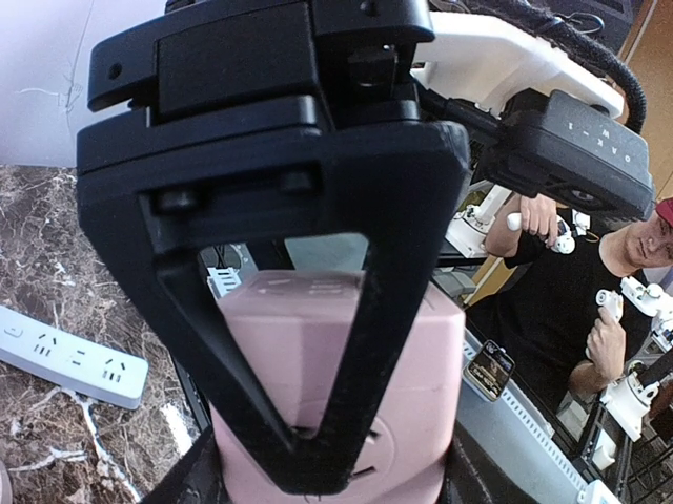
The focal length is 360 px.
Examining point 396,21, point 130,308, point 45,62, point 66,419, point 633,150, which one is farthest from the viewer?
point 45,62

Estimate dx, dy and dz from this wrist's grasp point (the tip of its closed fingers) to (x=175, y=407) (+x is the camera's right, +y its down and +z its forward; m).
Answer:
(-0.145, 0.090, 0.204)

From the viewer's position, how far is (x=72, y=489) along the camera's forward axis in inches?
7.35

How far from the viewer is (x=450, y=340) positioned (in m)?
0.070

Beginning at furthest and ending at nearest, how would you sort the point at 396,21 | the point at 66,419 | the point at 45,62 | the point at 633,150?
the point at 45,62 → the point at 66,419 → the point at 633,150 → the point at 396,21

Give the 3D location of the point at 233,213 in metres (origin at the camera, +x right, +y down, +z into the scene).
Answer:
(-0.017, -0.007, 0.063)

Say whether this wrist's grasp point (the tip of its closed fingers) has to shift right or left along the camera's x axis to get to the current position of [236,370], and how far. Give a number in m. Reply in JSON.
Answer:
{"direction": "left", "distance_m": 0.020}

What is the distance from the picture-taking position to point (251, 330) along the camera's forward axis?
71mm

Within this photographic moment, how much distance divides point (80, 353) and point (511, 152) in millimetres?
340

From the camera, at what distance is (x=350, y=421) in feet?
0.216

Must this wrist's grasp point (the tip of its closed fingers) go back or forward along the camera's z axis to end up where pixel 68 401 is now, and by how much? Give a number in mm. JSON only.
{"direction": "forward", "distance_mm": 150}

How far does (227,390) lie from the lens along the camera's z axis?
6.7 centimetres

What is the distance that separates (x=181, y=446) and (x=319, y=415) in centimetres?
27.0

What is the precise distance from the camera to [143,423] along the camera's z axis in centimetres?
26.7

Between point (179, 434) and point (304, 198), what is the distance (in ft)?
1.001

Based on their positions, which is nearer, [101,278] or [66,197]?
[101,278]

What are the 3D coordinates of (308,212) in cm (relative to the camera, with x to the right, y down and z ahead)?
(-0.3, -0.7, 6.0)

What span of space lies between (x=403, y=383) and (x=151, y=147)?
0.220 ft

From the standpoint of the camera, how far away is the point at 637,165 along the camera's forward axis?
7.1 cm

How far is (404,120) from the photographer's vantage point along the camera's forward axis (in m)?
0.065

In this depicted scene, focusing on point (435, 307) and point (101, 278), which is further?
point (101, 278)

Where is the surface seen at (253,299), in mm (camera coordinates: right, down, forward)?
(-16, 10, 76)

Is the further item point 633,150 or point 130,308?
point 130,308

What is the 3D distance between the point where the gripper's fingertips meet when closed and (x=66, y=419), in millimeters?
277

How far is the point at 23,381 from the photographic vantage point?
0.228 metres

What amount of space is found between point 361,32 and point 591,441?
76.6 centimetres

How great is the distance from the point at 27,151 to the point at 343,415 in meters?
0.724
